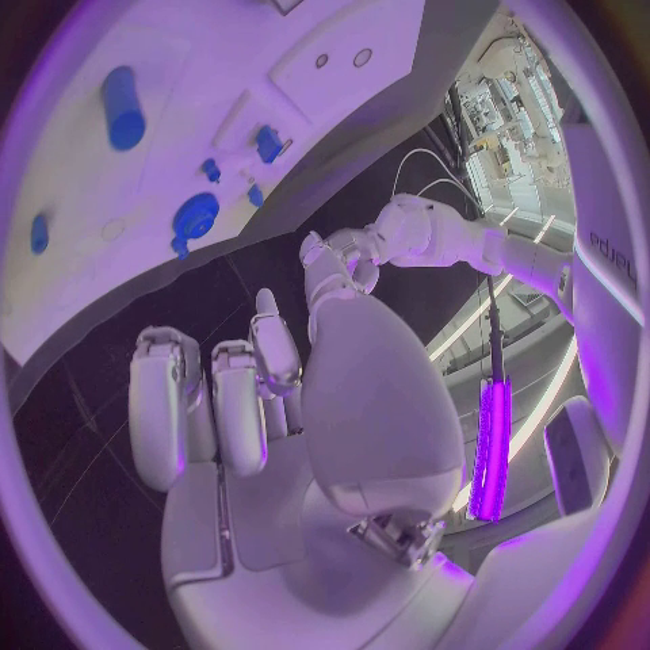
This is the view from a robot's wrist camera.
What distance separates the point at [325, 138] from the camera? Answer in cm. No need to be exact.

The depth is 23cm.

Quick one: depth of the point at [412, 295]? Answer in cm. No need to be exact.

Somewhere near 113cm.

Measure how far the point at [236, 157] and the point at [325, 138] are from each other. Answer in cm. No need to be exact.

My estimate is 16cm.

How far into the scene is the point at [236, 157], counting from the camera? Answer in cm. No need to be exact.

Roughly 15cm from the viewpoint.

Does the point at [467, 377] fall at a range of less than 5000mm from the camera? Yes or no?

Yes

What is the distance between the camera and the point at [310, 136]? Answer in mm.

I'd estimate 202mm.

